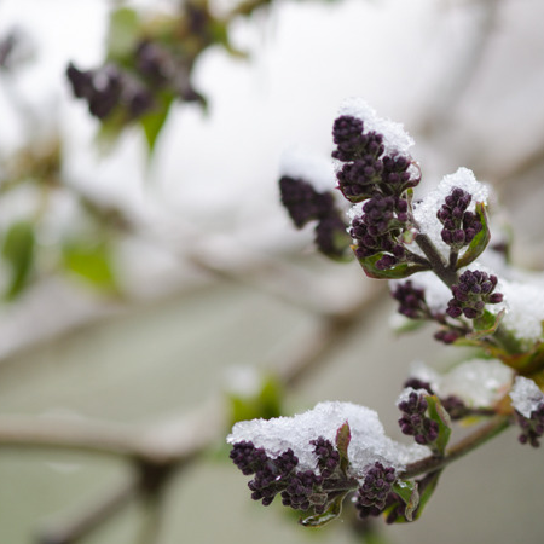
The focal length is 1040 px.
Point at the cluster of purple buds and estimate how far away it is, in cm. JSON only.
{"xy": [374, 190], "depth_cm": 20.7}
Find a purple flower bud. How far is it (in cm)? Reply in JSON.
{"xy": [473, 294], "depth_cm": 21.0}
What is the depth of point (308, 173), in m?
0.254
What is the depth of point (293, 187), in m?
0.252
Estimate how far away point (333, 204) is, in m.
0.257
